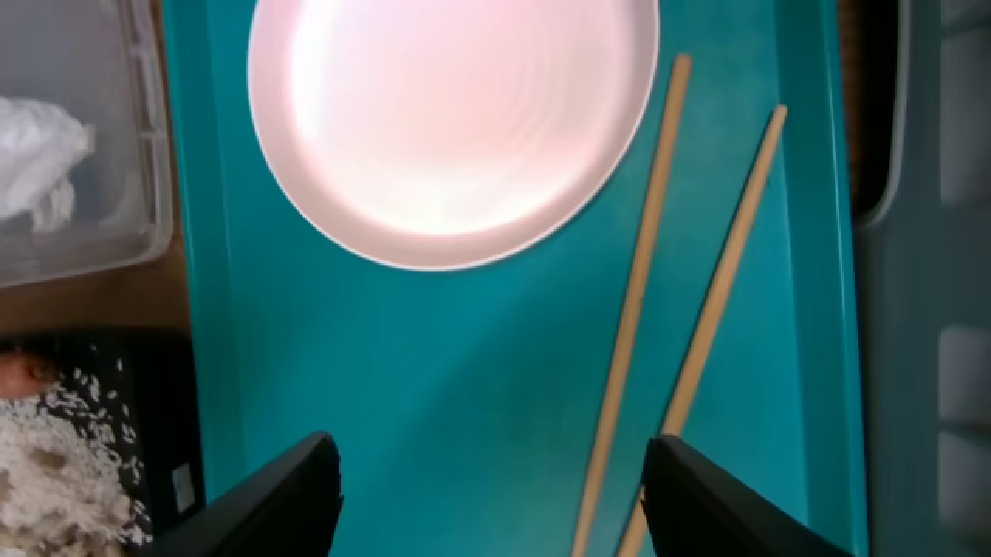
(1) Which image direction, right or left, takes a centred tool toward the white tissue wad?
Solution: left
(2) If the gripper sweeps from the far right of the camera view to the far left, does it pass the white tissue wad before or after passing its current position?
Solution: after
